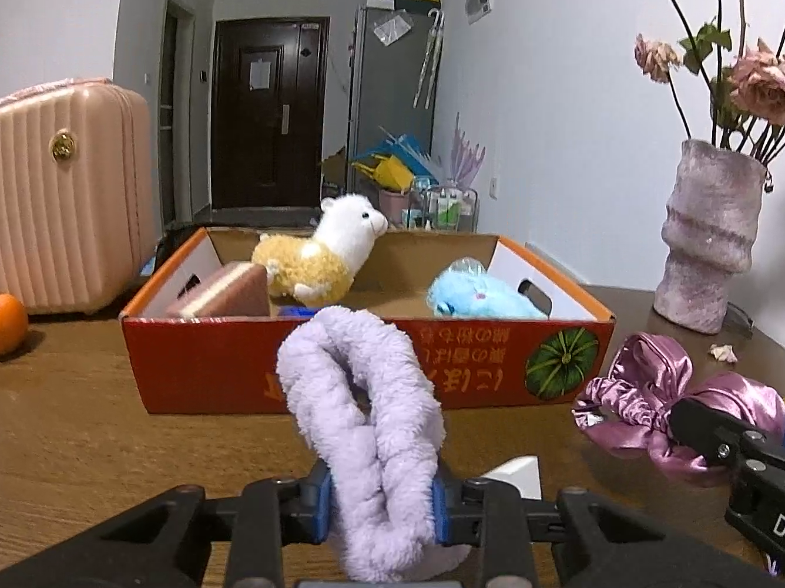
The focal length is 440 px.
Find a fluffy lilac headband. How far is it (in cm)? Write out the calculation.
Position in the image: (365, 432)
Endpoints: (323, 462), (443, 420)
Size in pixels = sqrt((443 - 323)^2 + (462 - 420)^2) = 127 px
Actual size: about 4.0 cm
Depth = focal length * actual size / size in pixels = 440 * 4.0 / 127 = 13.9 cm
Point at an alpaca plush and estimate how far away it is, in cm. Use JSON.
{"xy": [321, 256], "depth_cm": 38.1}
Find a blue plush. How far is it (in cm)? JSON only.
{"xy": [479, 300], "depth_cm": 29.4}
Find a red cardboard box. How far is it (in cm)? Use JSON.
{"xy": [221, 367], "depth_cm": 24.8}
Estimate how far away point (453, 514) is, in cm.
9.8
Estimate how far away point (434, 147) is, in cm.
257.2
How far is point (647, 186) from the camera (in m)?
0.808
